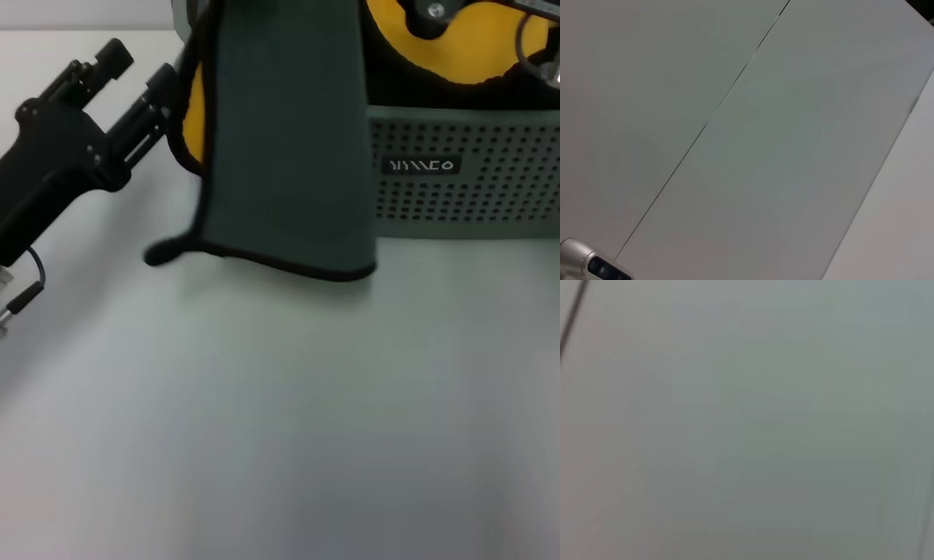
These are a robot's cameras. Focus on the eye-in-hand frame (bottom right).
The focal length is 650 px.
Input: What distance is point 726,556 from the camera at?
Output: The depth is 18.1 inches.
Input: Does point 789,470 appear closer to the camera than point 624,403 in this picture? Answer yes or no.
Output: no
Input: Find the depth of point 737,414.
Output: That's 18.8 inches.
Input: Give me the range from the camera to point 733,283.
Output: 19.1 inches or so.
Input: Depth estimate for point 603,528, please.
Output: I'd say 16.0 inches.
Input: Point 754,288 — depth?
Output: 19.6 inches.
